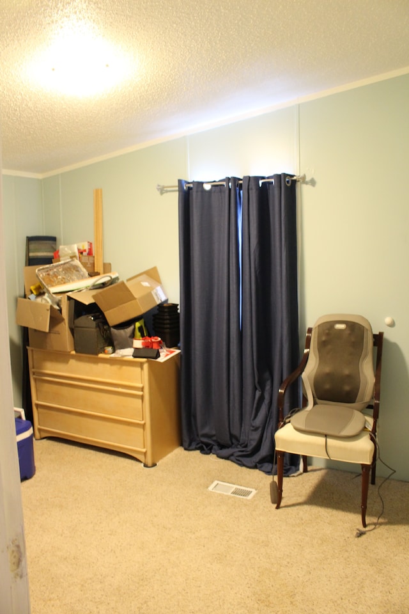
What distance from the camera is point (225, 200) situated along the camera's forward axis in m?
3.16

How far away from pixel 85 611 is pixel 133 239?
107 inches

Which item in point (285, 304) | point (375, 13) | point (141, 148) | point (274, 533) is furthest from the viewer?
point (141, 148)

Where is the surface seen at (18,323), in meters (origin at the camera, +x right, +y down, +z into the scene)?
(-1.55, 0.14, 3.78)

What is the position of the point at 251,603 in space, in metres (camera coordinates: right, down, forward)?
(0.20, 1.23, 1.89)

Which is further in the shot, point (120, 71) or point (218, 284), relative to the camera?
point (218, 284)

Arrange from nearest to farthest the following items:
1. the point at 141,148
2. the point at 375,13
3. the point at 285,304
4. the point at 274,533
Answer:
the point at 375,13 → the point at 274,533 → the point at 285,304 → the point at 141,148

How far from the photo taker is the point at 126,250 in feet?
13.0

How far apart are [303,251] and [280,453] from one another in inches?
51.9

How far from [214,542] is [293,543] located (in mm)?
396

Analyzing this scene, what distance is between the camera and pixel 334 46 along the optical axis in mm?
2254

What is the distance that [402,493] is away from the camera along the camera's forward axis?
2.68 meters

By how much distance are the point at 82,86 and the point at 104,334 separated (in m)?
1.71

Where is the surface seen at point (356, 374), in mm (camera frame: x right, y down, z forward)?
(916, 405, 2734)

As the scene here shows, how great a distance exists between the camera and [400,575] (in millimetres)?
2016

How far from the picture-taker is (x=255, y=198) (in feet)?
9.91

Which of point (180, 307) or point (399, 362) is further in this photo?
point (180, 307)

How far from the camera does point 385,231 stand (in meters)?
2.76

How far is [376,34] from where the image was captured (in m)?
2.15

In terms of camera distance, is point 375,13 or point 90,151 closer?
point 375,13

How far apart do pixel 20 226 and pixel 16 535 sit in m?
4.17

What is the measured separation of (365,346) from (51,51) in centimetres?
231

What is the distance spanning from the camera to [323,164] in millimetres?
2943
